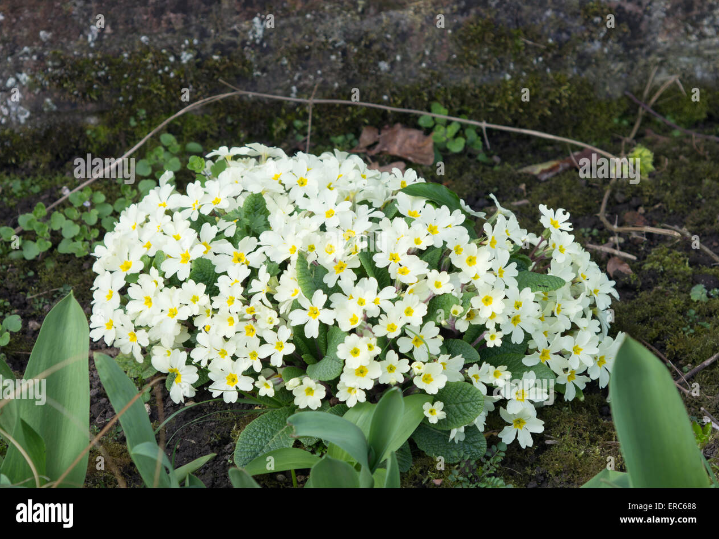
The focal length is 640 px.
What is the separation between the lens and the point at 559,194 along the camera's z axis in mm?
3463

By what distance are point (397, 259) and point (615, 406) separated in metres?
0.77

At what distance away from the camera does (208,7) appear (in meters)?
3.75

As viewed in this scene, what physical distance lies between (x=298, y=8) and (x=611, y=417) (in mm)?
2863

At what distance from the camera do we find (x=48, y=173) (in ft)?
11.7

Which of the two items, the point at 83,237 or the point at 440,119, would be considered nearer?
the point at 83,237

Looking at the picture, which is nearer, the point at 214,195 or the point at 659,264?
the point at 214,195

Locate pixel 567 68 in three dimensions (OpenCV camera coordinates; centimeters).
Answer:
(127, -122, 389)

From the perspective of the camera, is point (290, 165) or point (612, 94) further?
point (612, 94)

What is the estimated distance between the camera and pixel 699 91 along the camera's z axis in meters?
4.03

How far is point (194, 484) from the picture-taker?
1.73 m

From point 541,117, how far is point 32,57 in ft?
9.83

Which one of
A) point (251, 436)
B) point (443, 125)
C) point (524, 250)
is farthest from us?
point (443, 125)

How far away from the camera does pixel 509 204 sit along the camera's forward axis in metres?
3.38

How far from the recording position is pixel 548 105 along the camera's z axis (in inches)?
151

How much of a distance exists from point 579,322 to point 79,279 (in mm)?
2215

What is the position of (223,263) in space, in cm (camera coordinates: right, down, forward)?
(-43, -2, 203)

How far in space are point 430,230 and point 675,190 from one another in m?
2.08

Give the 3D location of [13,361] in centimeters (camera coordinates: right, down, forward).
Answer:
(-144, 38, 263)

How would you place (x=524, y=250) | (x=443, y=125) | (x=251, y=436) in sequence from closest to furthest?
(x=251, y=436), (x=524, y=250), (x=443, y=125)

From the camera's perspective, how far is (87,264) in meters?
3.08

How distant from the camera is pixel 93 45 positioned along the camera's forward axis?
363 cm

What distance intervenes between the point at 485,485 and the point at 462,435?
0.17m
